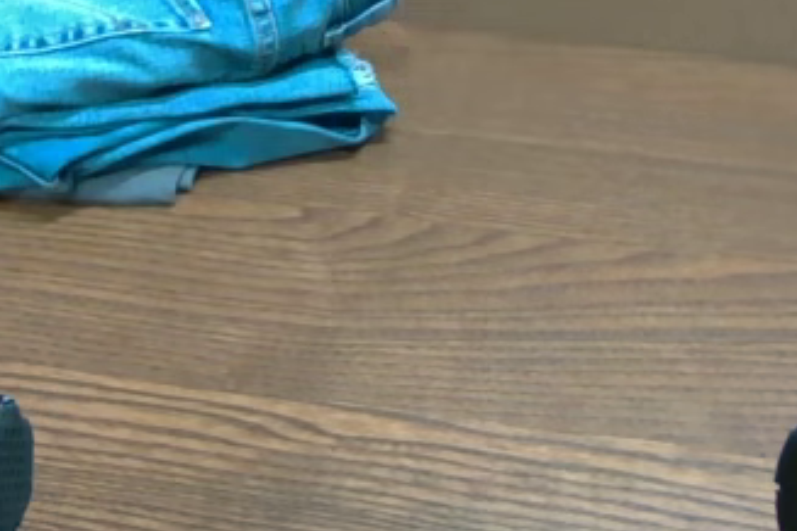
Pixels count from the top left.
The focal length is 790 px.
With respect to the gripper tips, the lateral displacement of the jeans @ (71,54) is 16.2 centimeters left.
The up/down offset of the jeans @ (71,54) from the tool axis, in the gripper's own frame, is 4.6 centimeters down.
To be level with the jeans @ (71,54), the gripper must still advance 28.6 centimeters.
